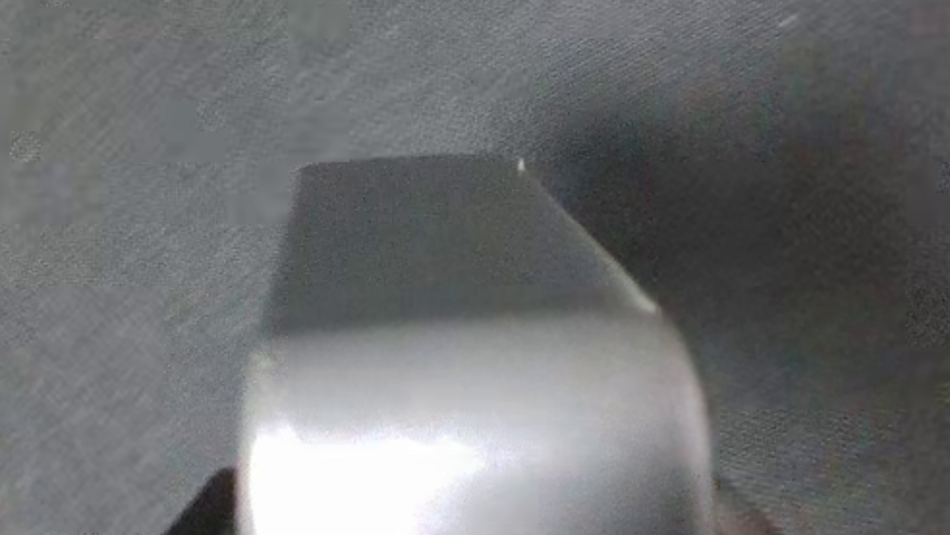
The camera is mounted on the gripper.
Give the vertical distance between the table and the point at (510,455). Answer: It's 23.1 centimeters up.
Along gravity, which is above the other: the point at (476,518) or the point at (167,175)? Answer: The point at (476,518) is higher.
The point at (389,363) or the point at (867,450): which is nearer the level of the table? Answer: The point at (867,450) is lower.
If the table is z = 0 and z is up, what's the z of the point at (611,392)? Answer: It's 22.9 centimeters up.
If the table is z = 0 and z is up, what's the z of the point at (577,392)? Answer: Its height is 22.9 centimeters.
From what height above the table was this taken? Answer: It's 31.5 centimeters up.
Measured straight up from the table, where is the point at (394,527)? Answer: Its height is 23.2 centimeters.
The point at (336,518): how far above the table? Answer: It's 23.2 centimeters up.
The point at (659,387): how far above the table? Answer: It's 22.8 centimeters up.
